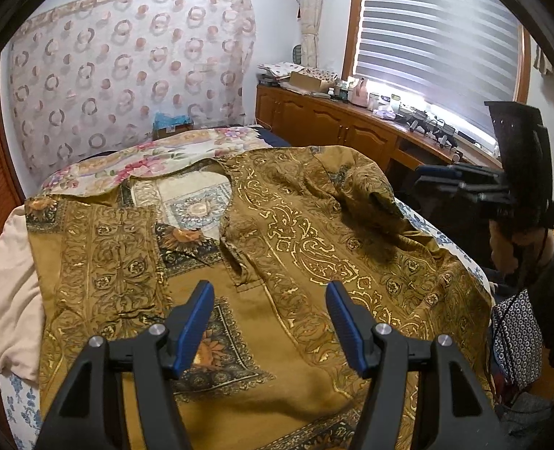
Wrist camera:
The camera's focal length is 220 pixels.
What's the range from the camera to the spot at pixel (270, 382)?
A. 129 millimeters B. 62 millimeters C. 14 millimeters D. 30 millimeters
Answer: A.
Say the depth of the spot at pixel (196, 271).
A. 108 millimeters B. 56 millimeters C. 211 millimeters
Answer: C.
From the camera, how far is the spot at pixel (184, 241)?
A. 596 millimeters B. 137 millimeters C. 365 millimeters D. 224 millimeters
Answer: D.
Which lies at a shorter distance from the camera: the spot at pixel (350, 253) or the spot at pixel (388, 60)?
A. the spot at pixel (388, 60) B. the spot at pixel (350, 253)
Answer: B.
